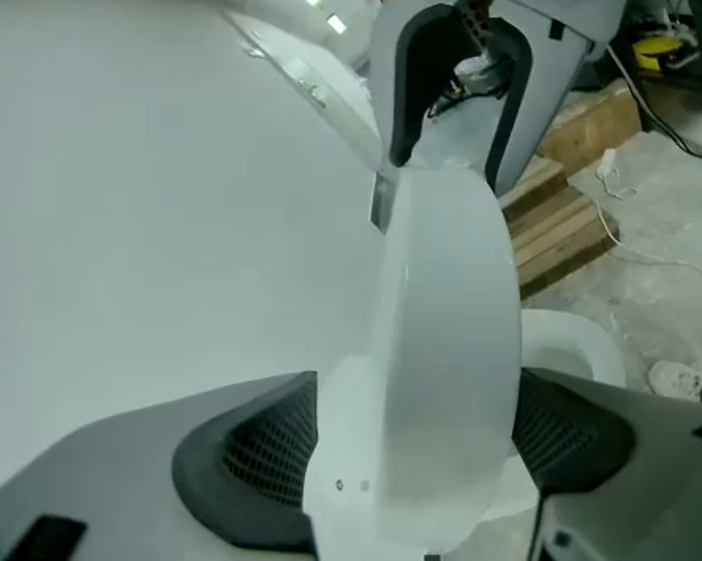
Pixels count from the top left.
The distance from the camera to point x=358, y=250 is 1.178 meters.
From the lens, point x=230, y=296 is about 0.620 meters away.
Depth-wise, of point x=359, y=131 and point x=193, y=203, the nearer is point x=193, y=203.
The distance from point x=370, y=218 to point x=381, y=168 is 1.043 meters.
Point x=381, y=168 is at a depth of 2.170 meters.
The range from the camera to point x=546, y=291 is 0.744 meters.
